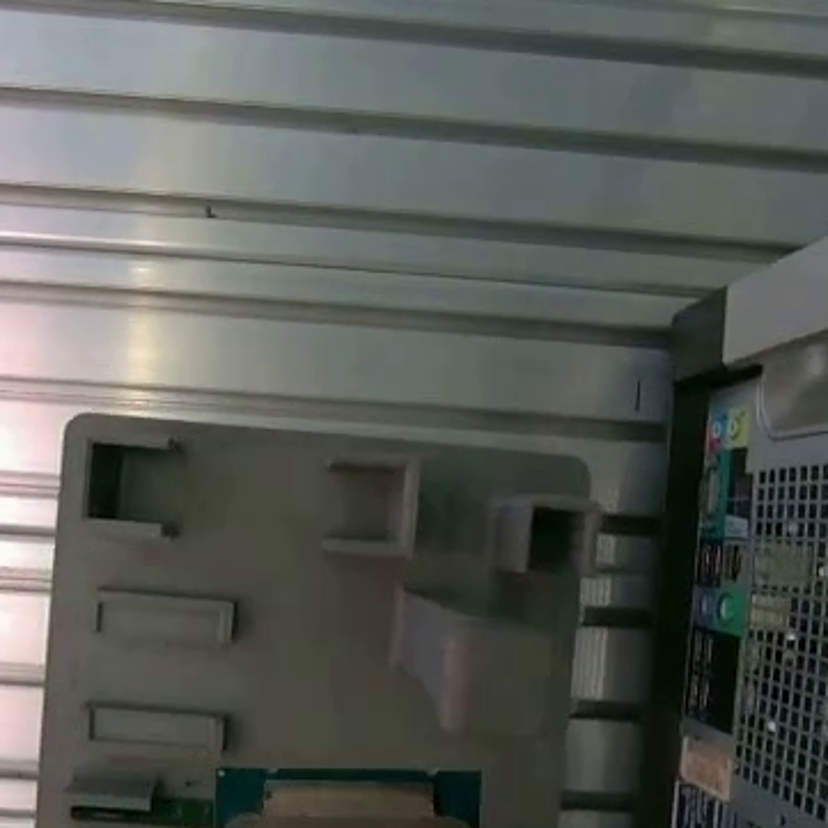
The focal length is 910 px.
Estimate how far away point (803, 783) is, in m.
0.292
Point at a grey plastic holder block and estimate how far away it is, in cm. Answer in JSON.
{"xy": [285, 599], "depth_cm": 37.4}
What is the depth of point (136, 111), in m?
0.372
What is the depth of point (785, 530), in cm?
30.7
